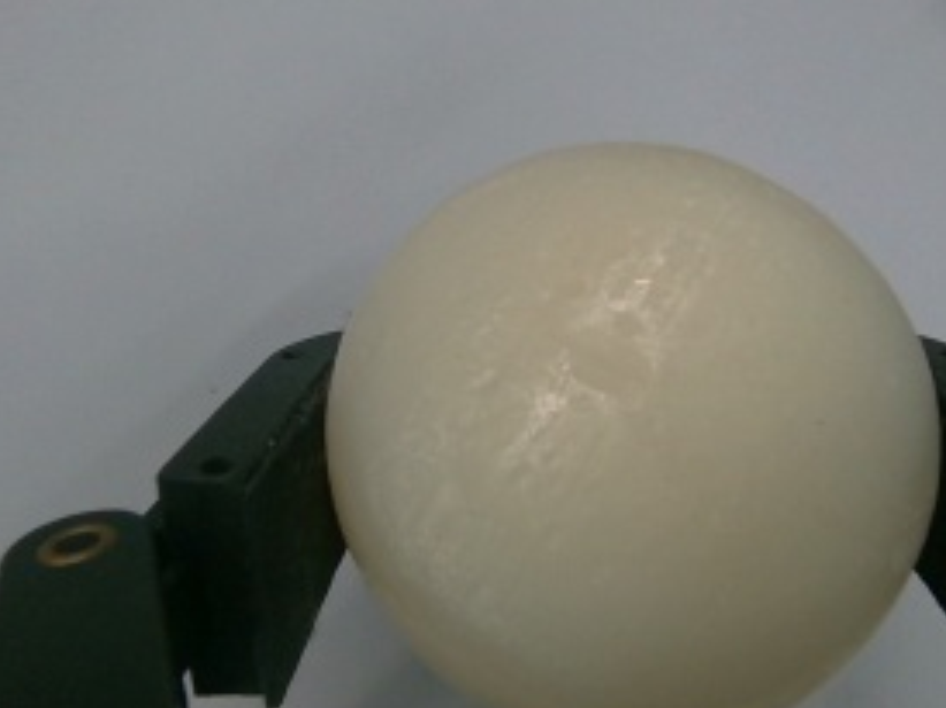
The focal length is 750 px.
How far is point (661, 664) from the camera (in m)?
0.063
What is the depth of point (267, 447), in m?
0.071
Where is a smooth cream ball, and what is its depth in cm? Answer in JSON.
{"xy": [633, 402], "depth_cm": 6.7}
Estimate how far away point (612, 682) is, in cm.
6.3
